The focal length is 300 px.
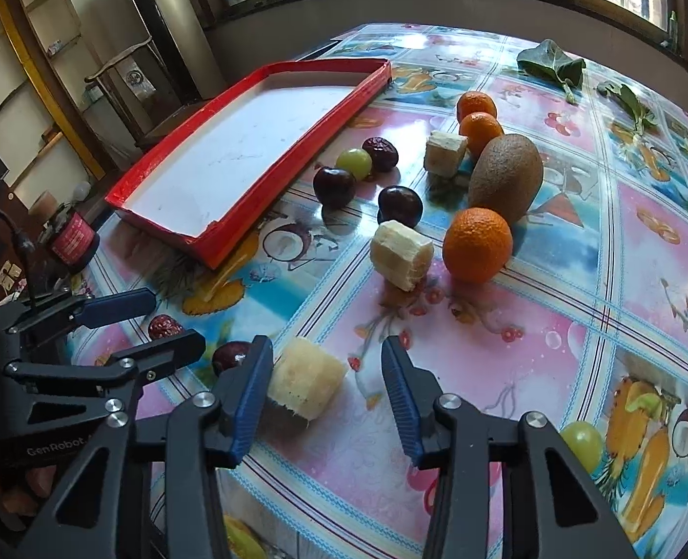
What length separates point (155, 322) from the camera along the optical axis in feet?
0.47

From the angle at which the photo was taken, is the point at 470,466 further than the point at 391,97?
No

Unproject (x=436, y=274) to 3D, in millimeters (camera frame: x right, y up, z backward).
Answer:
(47, 2, -148)

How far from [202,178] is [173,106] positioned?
156.1 cm

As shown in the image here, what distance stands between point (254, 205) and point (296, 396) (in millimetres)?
120

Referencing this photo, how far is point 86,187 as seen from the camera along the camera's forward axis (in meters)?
1.29

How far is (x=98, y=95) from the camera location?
1.03m

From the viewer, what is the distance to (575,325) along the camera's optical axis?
116 mm

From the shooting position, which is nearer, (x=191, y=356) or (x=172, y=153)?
(x=191, y=356)

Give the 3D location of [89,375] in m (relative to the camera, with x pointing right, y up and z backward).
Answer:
(-0.099, -0.040, -0.082)

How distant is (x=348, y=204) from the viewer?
0.618ft

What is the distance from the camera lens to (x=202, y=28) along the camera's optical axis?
125.3 cm

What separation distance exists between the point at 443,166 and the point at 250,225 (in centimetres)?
12.7

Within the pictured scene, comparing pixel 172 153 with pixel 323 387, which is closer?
pixel 323 387

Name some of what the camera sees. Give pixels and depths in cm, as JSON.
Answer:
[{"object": "pale fruit chunk", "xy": [306, 383], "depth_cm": 10.7}]

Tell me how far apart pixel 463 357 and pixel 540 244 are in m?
0.08

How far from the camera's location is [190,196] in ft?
0.74

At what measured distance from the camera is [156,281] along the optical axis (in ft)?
0.61
